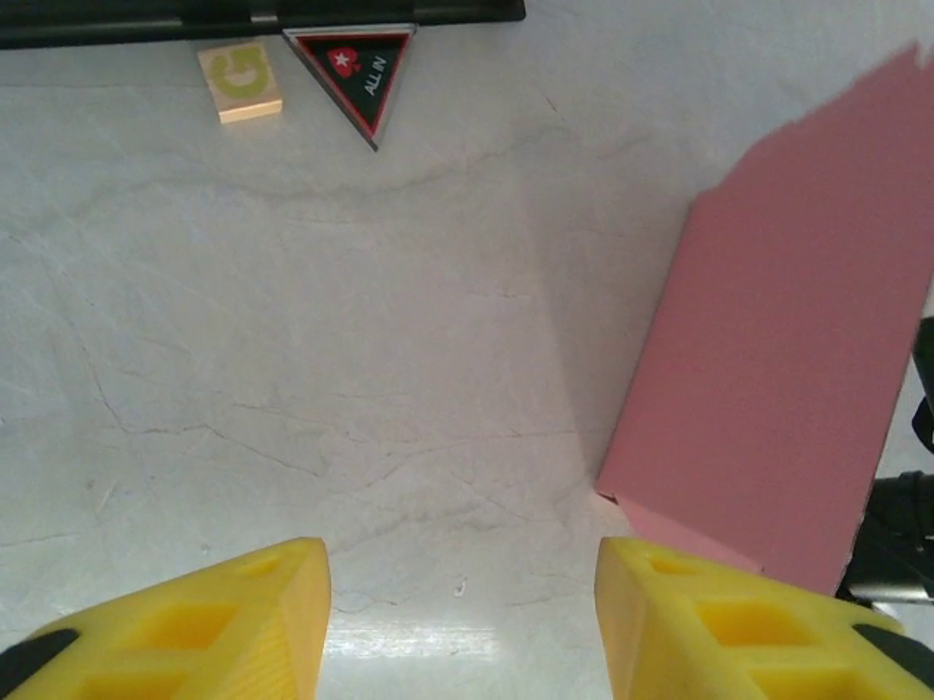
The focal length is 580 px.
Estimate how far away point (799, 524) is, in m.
0.188
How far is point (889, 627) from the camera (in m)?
0.064
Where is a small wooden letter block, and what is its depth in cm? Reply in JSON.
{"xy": [241, 80], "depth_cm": 26.4}
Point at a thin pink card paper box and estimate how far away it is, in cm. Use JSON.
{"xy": [745, 452], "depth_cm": 22.6}
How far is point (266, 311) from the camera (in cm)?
28.4
